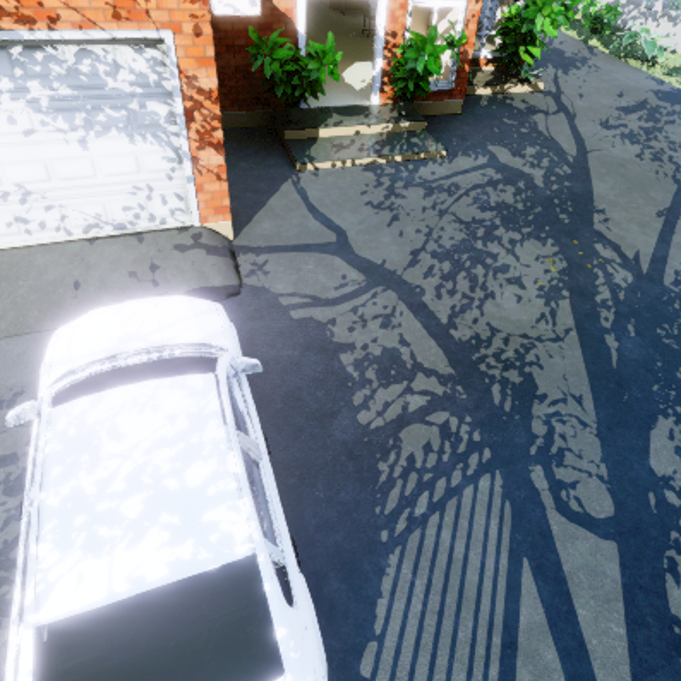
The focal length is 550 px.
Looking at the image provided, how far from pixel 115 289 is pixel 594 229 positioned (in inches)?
290

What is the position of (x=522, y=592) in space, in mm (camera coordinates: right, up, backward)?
(1536, -2079, -4678)

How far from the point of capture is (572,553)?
193 inches

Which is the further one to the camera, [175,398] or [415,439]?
[415,439]

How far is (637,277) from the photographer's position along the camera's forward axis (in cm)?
786

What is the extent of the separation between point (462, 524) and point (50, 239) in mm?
6126

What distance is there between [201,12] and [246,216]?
315 cm

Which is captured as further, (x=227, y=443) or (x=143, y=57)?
(x=143, y=57)

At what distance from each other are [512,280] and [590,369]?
5.95 ft

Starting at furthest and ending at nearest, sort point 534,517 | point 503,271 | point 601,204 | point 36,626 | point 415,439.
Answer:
point 601,204 > point 503,271 > point 415,439 > point 534,517 > point 36,626

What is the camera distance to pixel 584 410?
19.8 feet

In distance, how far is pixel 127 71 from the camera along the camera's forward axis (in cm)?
626

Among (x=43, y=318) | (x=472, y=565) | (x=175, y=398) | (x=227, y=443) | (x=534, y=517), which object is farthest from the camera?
(x=43, y=318)

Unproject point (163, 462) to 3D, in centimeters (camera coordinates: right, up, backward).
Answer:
(-113, -77, -380)

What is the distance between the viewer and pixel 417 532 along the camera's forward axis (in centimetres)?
504

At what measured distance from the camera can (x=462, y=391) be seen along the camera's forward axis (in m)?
6.19

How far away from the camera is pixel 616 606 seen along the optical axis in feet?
15.1

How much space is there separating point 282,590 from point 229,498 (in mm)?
678

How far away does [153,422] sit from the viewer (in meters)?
4.03

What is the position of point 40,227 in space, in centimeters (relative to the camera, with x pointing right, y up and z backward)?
(-377, 148, -727)

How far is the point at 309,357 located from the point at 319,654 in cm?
332

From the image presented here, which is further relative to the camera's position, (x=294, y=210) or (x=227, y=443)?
(x=294, y=210)

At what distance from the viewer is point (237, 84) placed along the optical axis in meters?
10.3
